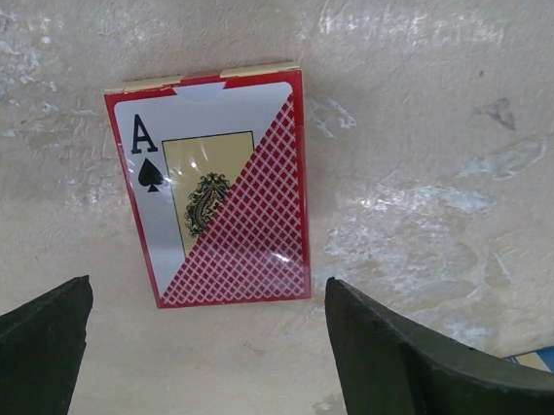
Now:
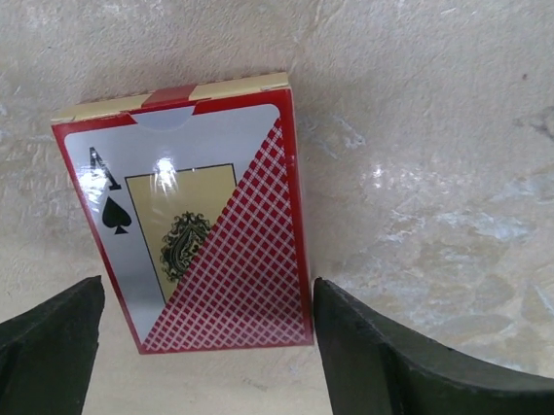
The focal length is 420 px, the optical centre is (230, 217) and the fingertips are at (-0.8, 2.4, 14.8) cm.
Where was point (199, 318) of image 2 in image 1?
[213, 272]
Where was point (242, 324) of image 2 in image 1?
[251, 277]
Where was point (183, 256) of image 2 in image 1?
[205, 212]
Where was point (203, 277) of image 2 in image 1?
[220, 232]
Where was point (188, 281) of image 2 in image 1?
[207, 236]
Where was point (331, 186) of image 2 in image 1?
[327, 161]
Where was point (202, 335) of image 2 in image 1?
[214, 289]
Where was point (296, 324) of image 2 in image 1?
[297, 277]
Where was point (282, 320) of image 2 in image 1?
[285, 273]
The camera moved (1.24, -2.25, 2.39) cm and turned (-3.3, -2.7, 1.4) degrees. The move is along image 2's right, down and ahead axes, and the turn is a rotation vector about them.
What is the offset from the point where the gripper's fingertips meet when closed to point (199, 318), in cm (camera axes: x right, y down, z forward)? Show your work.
Same point in image 1: (213, 272)
Lens distortion: small
Without the rotation = (213, 272) rotated by (3.3, 2.7, -1.4) degrees = (234, 248)
Shift in y = 248 − 318 = -70 px
Pixels from centre = 248 − 217 = 31 px
Depth = (focal length × move down − pixels from centre × move ahead) / shift = (420 × (-2.25) − 31 × 2.39) / (-70) = (-945 − 74.09) / (-70) = -1019.09 / (-70) = 14.6 cm
Right of the camera = (x − centre x) × depth / focal length = (199 − 230) × 14.6 / 420 = -1.1 cm
Down from the camera = (y − centre y) × depth / focal length = (318 − 217) × 14.6 / 420 = 3.5 cm
From the fingertips = (right, down, depth) − fingertips = (-1.1, 3.5, 14.6) − (-0.8, 2.4, 14.8) = (-0.3, 1.1, -0.2) cm
Between the fingers? yes
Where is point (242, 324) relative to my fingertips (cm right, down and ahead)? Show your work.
Same point in image 1: (251, 277)
Lens distortion: small
Without the rotation = (251, 277) rotated by (3.3, 2.7, -1.4) degrees = (272, 252)
Shift in y = 252 − 324 = -72 px
Pixels from centre = 252 − 217 = 35 px
Depth = (focal length × move down − pixels from centre × move ahead) / shift = (420 × (-2.25) − 35 × 2.39) / (-72) = (-945 − 83.65) / (-72) = -1028.65 / (-72) = 14.3 cm
Right of the camera = (x − centre x) × depth / focal length = (242 − 230) × 14.3 / 420 = 0.4 cm
Down from the camera = (y − centre y) × depth / focal length = (324 − 217) × 14.3 / 420 = 3.6 cm
From the fingertips = (right, down, depth) − fingertips = (0.4, 3.6, 14.3) − (-0.8, 2.4, 14.8) = (1.2, 1.2, -0.5) cm
Between the fingers? yes
